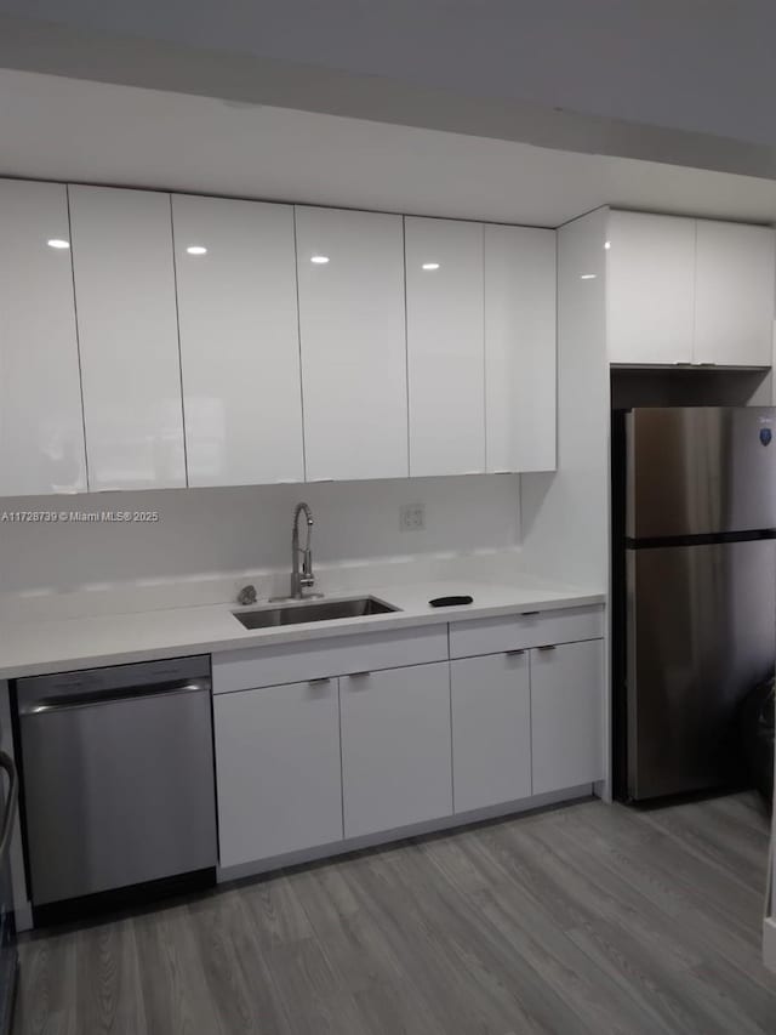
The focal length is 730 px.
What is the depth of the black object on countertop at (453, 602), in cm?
286.1
